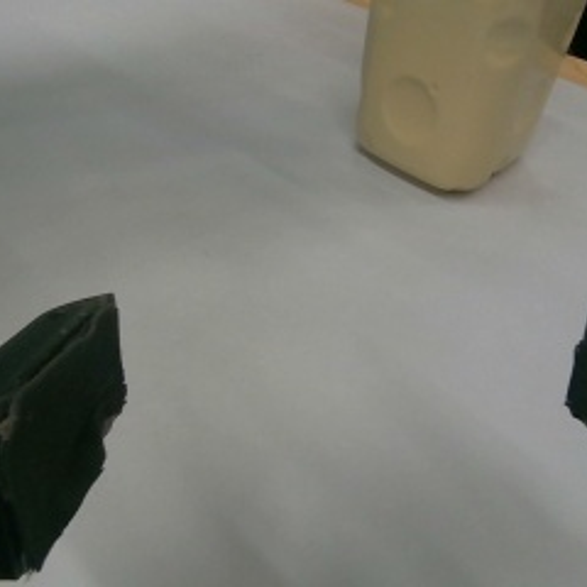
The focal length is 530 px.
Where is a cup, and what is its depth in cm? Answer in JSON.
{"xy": [458, 84], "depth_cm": 23.6}
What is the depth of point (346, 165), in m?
0.300
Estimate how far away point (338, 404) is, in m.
0.197
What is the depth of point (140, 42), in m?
0.401
